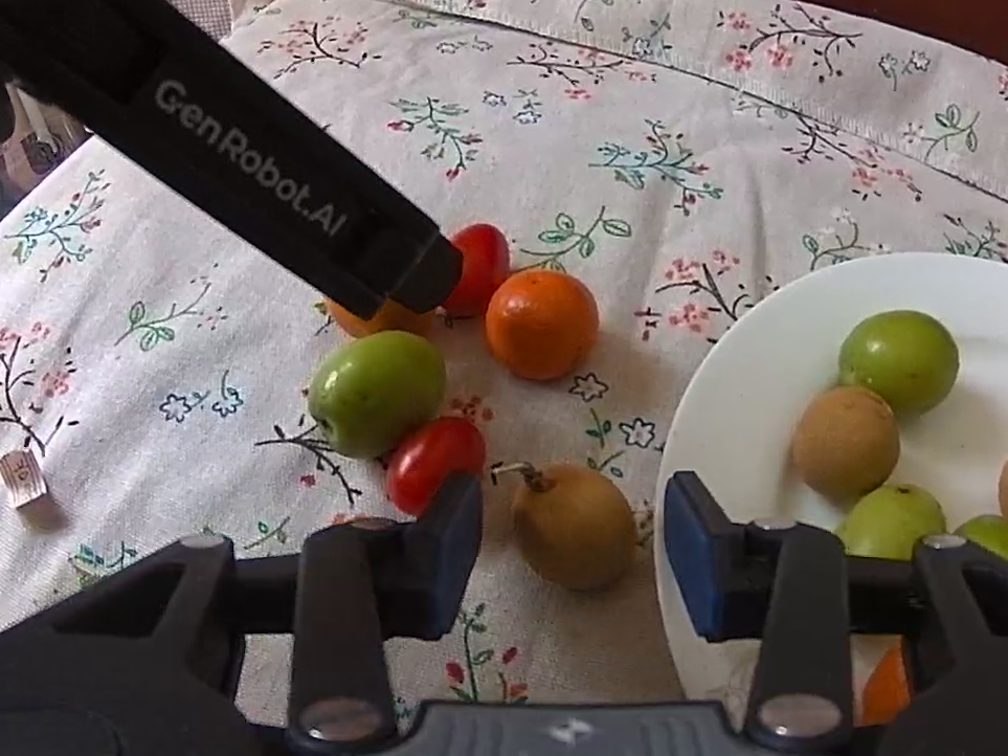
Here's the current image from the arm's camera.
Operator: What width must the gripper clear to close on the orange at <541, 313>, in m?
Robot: 0.029
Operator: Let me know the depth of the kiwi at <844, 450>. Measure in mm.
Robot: 173
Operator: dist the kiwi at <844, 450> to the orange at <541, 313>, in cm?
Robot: 8.2
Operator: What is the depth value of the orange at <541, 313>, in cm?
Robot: 19.8
